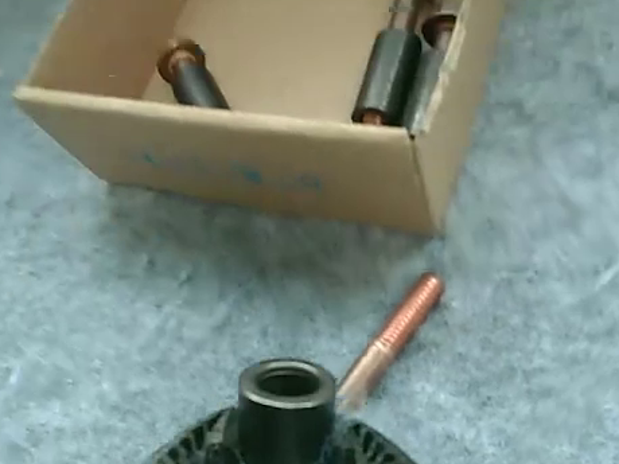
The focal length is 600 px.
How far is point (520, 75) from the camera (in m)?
0.219
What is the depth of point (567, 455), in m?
0.170
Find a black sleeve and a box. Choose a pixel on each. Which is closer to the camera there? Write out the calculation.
Black sleeve: pixel (279, 455), depth ≈ 10.9 cm
Box: pixel (264, 158), depth ≈ 19.5 cm
Depths: 10.9 < 19.5
Closer: black sleeve
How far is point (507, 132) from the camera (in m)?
0.212
